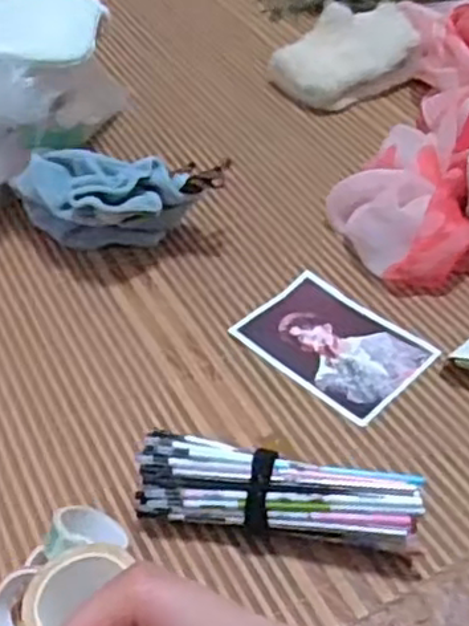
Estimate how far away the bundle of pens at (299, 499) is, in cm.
39.2
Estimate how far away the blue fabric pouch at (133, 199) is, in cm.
54.3
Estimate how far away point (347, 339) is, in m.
0.489
